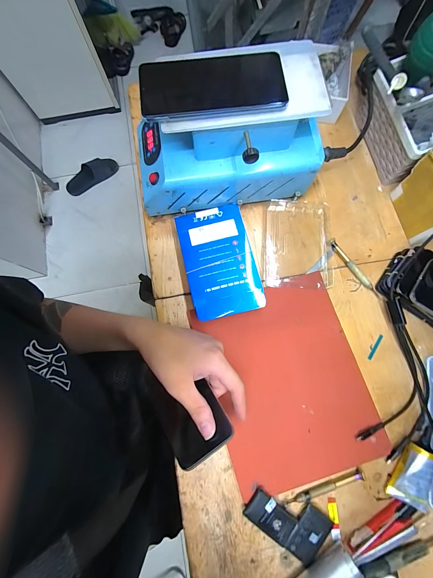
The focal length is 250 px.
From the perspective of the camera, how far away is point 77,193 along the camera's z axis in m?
1.266

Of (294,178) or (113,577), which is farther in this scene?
(294,178)

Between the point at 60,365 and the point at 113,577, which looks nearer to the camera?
the point at 113,577

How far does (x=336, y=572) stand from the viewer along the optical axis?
10.99 inches

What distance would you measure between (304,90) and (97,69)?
5.393 ft

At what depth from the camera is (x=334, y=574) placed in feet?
0.918

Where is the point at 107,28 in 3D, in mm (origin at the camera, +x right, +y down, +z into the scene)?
(-616, -1472, 1424)

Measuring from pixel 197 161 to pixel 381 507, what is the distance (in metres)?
0.491

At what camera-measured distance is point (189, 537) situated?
0.311 meters

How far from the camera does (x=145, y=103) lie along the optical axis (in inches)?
11.58

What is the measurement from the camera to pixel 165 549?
97.5 cm

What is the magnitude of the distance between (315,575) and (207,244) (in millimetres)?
419

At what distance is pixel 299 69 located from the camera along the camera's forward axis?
0.284 metres

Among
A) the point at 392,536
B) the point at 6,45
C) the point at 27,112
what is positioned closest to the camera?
the point at 392,536

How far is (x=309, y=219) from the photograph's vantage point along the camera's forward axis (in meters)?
0.391

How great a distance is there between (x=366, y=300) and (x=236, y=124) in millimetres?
292

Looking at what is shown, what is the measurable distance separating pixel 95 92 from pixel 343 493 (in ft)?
6.457

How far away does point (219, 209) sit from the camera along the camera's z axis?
382 millimetres

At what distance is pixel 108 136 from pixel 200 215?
1248 mm

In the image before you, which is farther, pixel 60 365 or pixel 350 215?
pixel 350 215

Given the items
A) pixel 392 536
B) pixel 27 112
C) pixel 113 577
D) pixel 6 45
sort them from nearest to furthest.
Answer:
pixel 113 577
pixel 392 536
pixel 6 45
pixel 27 112

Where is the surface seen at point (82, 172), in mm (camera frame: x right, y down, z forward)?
(-679, -590, 1281)

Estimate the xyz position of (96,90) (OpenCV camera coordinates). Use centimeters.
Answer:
(-67.7, -112.2, 142.2)
